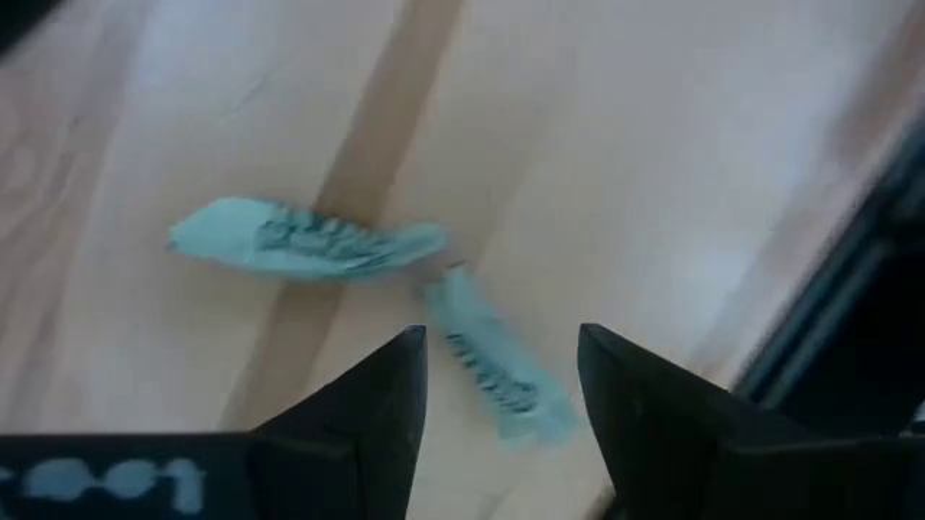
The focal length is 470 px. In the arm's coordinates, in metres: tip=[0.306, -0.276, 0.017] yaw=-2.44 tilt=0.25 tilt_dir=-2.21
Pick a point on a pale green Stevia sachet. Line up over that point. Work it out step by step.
Pale green Stevia sachet: pixel (496, 370)
Going straight down, the gripper lands at: (483, 313)
Offset right in the picture ≈ 0.003 m
Offset up in the picture ≈ -0.017 m
Picture right, in the arm's axes = (cos(yaw), sin(yaw)) = (cos(-2.44), sin(-2.44)) = (-0.764, -0.645)
Picture up, in the arm's axes = (-sin(yaw), cos(yaw)) = (0.645, -0.764)
Move = offset right × picture right + offset up × picture up = 0.003 × (-0.764, -0.645) + (-0.017) × (0.645, -0.764) = (-0.013, 0.011) m
Goal = tip + move = (0.306, -0.276) + (-0.013, 0.011) = (0.293, -0.265) m
Length of the move = √((-0.013)² + 0.011²) = 0.017 m
Lined up before moving (within 0.02 m)? 0.017 < 0.02, so yes
